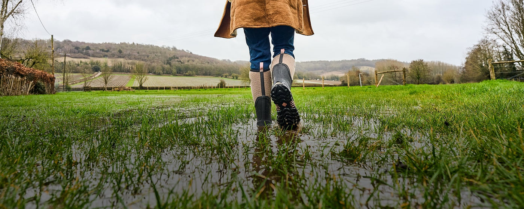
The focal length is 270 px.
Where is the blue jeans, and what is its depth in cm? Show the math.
Position in the image: (264, 45)
Opposite edges: (249, 54), (294, 31)
Size in pixels = sqrt((294 - 249)^2 + (54 - 31)^2) = 51 px
Real size: about 27.1 cm
Distance from the camera = focal length * real size / size in pixels = 270 * 27.1 / 51 = 143.5 cm
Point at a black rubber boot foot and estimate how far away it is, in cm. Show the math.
Position in the image: (285, 107)
Opposite edges: (277, 83), (292, 128)
Size in pixels = sqrt((292 - 277)^2 + (128 - 83)^2) = 47 px
Real size: about 21.6 cm
Distance from the camera = focal length * real size / size in pixels = 270 * 21.6 / 47 = 124.1 cm
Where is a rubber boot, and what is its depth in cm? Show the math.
Position in the image: (284, 90)
Opposite edges: (281, 49), (288, 129)
Size in pixels = sqrt((288 - 281)^2 + (129 - 49)^2) = 80 px
Real size: about 36.3 cm
Distance from the camera = focal length * real size / size in pixels = 270 * 36.3 / 80 = 122.5 cm
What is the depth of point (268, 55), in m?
1.442
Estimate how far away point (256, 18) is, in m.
1.347
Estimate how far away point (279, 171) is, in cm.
69.5
